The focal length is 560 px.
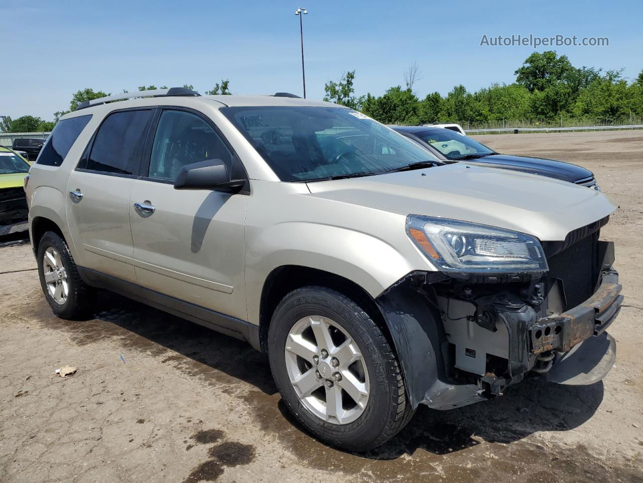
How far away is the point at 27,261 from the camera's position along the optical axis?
7887mm

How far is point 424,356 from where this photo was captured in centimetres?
257

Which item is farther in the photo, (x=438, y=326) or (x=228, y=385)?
(x=228, y=385)

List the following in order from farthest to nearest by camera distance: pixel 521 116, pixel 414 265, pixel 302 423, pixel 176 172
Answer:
1. pixel 521 116
2. pixel 176 172
3. pixel 302 423
4. pixel 414 265

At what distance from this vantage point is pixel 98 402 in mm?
3582

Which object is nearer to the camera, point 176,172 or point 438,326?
point 438,326

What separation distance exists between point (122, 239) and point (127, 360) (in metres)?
0.92

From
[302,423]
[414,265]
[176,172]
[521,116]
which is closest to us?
[414,265]

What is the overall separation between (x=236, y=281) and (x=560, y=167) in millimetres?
6027

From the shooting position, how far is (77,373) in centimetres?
404

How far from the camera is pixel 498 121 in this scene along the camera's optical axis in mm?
58031

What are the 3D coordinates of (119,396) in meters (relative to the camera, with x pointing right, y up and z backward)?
(-1.31, -1.00, -3.66)

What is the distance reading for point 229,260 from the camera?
3.27 m

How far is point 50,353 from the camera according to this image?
4438 mm

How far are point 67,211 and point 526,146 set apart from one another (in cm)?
2976

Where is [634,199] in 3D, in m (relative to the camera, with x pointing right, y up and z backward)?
(5.87, 0.79, -10.57)

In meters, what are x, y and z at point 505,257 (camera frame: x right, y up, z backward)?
(0.81, -0.07, -2.46)

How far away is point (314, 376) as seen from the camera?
2936mm

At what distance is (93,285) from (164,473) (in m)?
2.32

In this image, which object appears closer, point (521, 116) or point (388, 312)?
point (388, 312)

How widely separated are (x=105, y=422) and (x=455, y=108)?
5829 cm

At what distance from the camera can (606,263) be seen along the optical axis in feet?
10.9

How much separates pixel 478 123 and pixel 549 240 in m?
59.2
